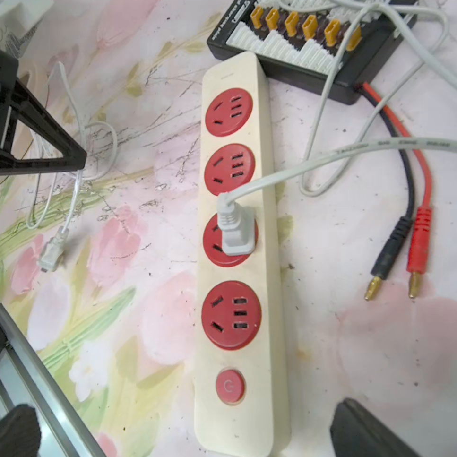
Input: Say left or right: where is the gripper relative to the white plug in the picture?
Output: left
Input: Relative to the gripper, is the cream power strip positioned on the left or the right in this image?
Output: right
Input: Does a 4.8 cm forward stroke of the gripper leave the fingertips short of the white plug? Reply YES or NO.
Output: YES
Input: Assess: does a 15 cm forward motion of the gripper take the fingertips past the cream power strip? Reply YES or NO.
Output: YES
